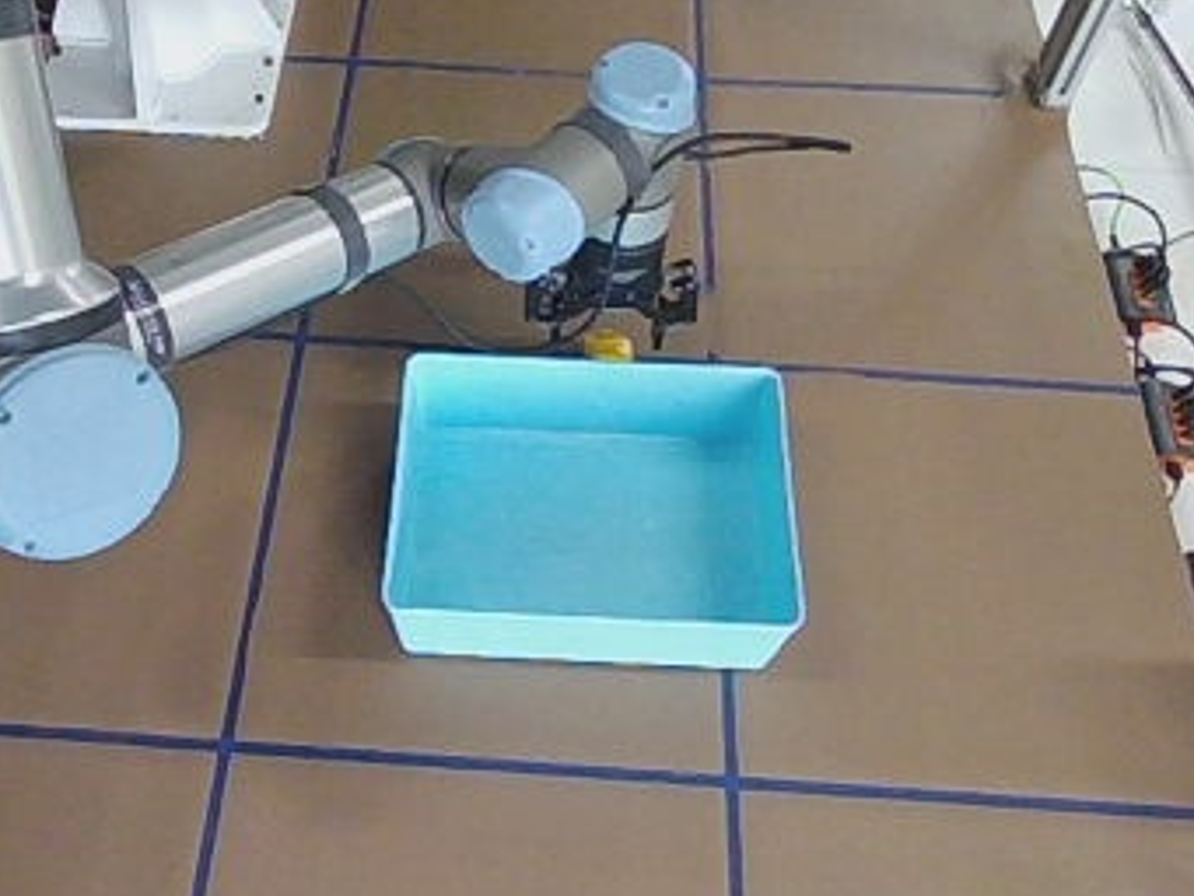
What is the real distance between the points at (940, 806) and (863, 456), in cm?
32.0
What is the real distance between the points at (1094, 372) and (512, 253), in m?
0.66
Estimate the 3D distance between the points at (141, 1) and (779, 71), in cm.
70.6
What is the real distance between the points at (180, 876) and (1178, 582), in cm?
85.9
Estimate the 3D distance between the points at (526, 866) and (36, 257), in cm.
59.3
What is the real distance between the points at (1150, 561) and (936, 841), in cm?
33.4
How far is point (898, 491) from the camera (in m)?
1.16
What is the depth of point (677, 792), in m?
1.00
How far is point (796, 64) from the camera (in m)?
1.48
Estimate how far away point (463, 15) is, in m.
1.53
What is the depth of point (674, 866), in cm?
96.9
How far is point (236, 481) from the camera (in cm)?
116.0
